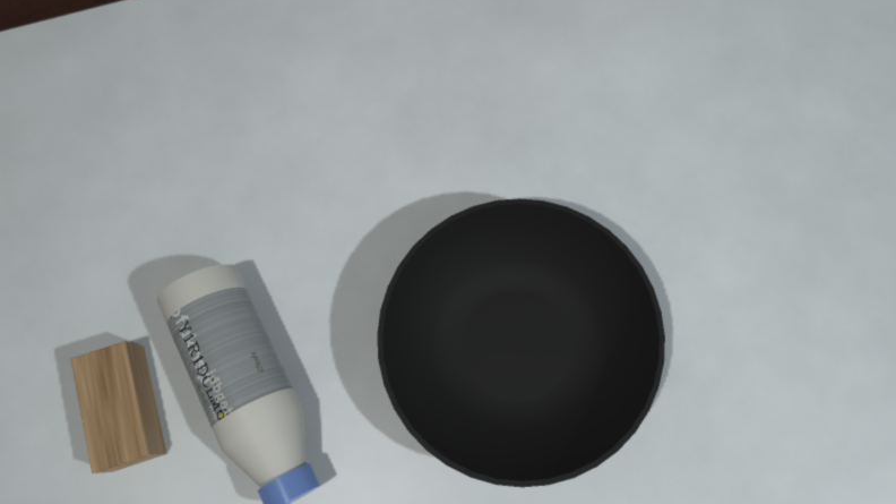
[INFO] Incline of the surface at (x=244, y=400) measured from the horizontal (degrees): 8 degrees
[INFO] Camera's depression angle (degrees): 76 degrees
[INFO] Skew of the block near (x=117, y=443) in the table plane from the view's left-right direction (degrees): 72 degrees
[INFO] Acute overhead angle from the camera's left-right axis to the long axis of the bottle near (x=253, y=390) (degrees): 62 degrees
